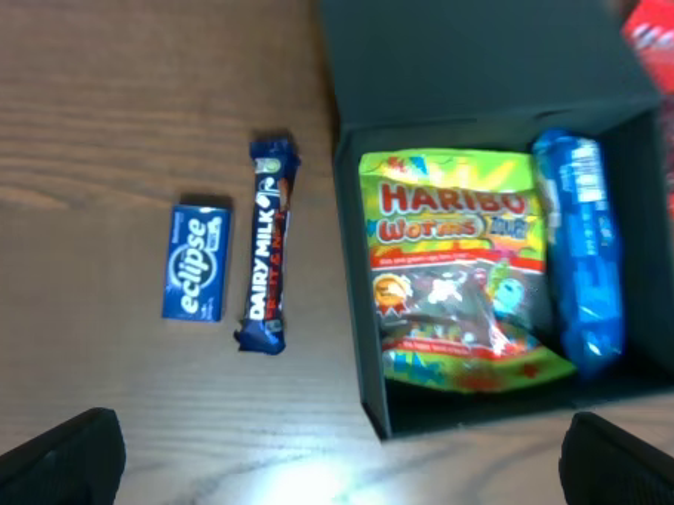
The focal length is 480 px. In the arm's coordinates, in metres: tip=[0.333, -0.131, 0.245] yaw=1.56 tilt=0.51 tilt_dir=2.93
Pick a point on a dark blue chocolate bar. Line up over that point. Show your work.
Dark blue chocolate bar: pixel (261, 335)
Spot straight below the gripper: (295, 327)
Offset right in the picture ~ -0.023 m
Offset up in the picture ~ -0.003 m
Picture right, in the arm's axes = (cos(yaw), sin(yaw)) = (cos(1.56), sin(1.56)) = (0.011, 1.000)
Picture up, in the arm's axes = (-sin(yaw), cos(yaw)) = (-1.000, 0.011)
Move = offset right * picture right + offset up * picture up = -0.023 * (0.011, 1.000) + (-0.003) * (-1.000, 0.011) = (0.003, -0.023) m
New position = tip + move = (0.333, -0.131) + (0.003, -0.023) = (0.336, -0.154) m
Distance to move = sqrt(0.003**2 + (-0.023)**2) = 0.023 m
Lined up before moving (within 0.02 m)? 0.023 >= 0.02, so no
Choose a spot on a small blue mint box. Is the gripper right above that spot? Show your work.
Small blue mint box: pixel (194, 283)
Spot straight below the gripper: (295, 327)
Offset right in the picture ~ -0.067 m
Offset up in the picture ~ 0.030 m
Picture right, in the arm's axes = (cos(yaw), sin(yaw)) = (cos(1.56), sin(1.56)) = (0.011, 1.000)
Picture up, in the arm's axes = (-sin(yaw), cos(yaw)) = (-1.000, 0.011)
Move = offset right * picture right + offset up * picture up = -0.067 * (0.011, 1.000) + 0.030 * (-1.000, 0.011) = (-0.031, -0.067) m
New position = tip + move = (0.333, -0.131) + (-0.031, -0.067) = (0.302, -0.198) m
Distance to move = sqrt((-0.031)**2 + (-0.067)**2) = 0.074 m
Lined up (within 0.02 m)? 0.074 >= 0.02, so no
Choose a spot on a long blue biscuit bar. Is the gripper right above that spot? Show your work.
Long blue biscuit bar: pixel (582, 231)
Spot straight below the gripper: (295, 327)
Offset right in the picture ~ 0.191 m
Offset up in the picture ~ 0.069 m
Picture right, in the arm's axes = (cos(yaw), sin(yaw)) = (cos(1.56), sin(1.56)) = (0.011, 1.000)
Picture up, in the arm's axes = (-sin(yaw), cos(yaw)) = (-1.000, 0.011)
Move = offset right * picture right + offset up * picture up = 0.191 * (0.011, 1.000) + 0.069 * (-1.000, 0.011) = (-0.067, 0.192) m
New position = tip + move = (0.333, -0.131) + (-0.067, 0.192) = (0.266, 0.061) m
Distance to move = sqrt((-0.067)**2 + 0.192**2) = 0.203 m
Lined up (within 0.02 m)? 0.203 >= 0.02, so no
